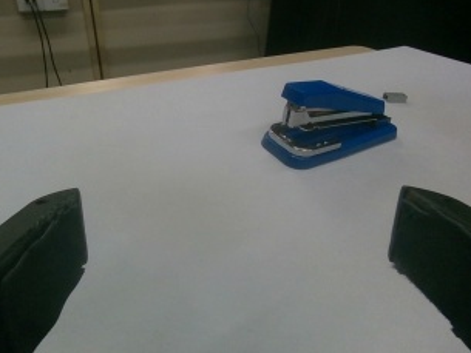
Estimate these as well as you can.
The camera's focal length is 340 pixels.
- Would the blue stapler be too wide for fingers opened to 16 cm? True or false?
= false
- In camera terms, the target is the blue top cover at (314, 94): what left/right, up/down and forward/back move should the blue stapler at (334, 122) make to get there? I need it in cm. Use signs: + is right and down and forward.
= -2.8, -1.7, -3.1
